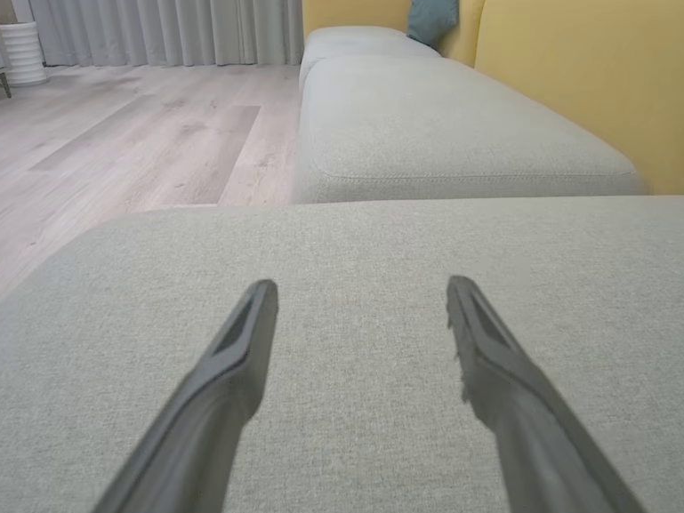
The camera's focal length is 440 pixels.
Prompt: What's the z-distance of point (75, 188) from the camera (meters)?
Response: approximately 1.428 m

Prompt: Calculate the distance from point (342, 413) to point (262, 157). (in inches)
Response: approximately 60.6 in

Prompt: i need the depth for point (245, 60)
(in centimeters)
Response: approximately 353.8 cm

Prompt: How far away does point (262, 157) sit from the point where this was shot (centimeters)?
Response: approximately 167.1 cm

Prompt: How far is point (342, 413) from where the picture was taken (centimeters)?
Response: approximately 23.3 cm

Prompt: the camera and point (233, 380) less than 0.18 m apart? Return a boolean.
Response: true

